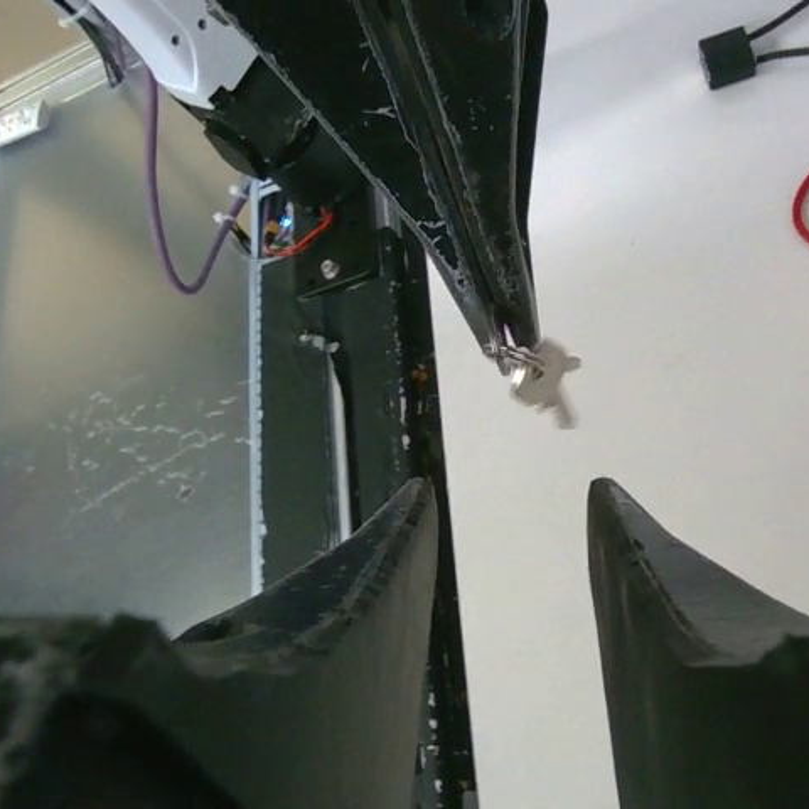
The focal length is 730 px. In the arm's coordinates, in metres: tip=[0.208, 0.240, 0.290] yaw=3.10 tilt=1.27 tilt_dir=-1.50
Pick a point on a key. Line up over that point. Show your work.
Key: at (540, 375)
Going straight down, the gripper lands at: (693, 612)
Error right in the picture ≈ 0.004 m
Error up in the picture ≈ 0.029 m
Picture right, in the arm's axes = (cos(yaw), sin(yaw)) = (cos(3.10), sin(3.10)) = (-0.999, 0.042)
Picture up, in the arm's axes = (-sin(yaw), cos(yaw)) = (-0.042, -0.999)
Move = error right * picture right + error up * picture up = 0.004 * (-0.999, 0.042) + 0.029 * (-0.042, -0.999) = (-0.005, -0.029) m
Target = tip + move = (0.208, 0.240) + (-0.005, -0.029) = (0.203, 0.211) m
Distance to move = sqrt((-0.005)^2 + (-0.029)^2) = 0.029 m
Lined up already (within 0.02 m)? 0.029 >= 0.02, so no
